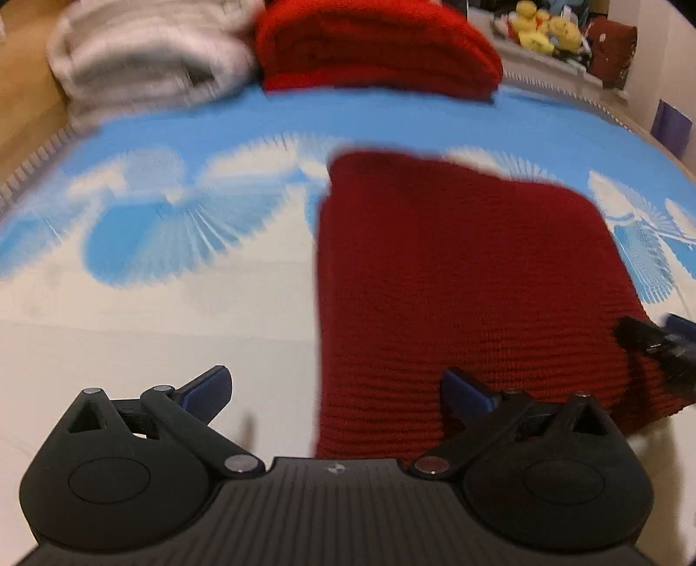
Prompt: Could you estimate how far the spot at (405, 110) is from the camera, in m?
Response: about 0.580 meters

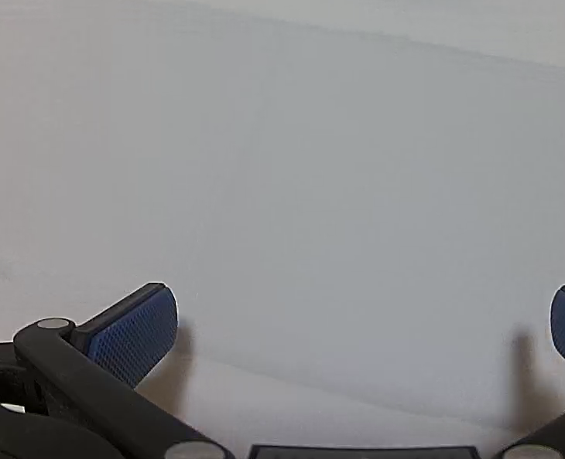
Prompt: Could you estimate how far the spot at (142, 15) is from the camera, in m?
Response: about 0.238 meters

